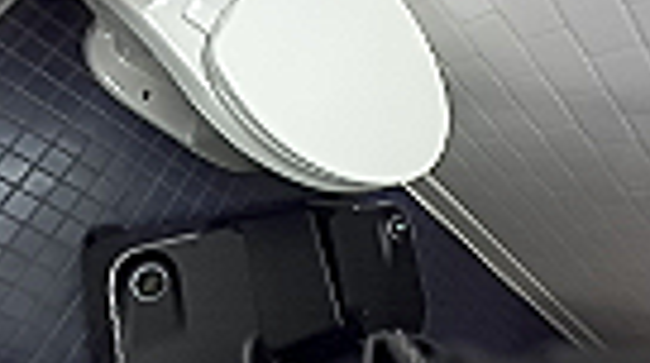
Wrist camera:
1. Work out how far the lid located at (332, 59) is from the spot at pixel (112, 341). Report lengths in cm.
52.8 cm
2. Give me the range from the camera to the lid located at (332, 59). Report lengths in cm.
63.7 cm
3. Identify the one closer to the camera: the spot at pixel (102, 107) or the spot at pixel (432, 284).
the spot at pixel (102, 107)
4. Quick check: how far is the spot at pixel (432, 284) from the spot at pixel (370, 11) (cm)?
99.4 cm
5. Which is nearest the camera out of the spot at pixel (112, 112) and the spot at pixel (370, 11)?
the spot at pixel (370, 11)
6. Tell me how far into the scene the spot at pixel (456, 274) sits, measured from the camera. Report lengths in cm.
150.7 cm
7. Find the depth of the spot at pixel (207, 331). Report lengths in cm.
69.6 cm
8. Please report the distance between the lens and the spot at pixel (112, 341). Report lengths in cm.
61.6 cm
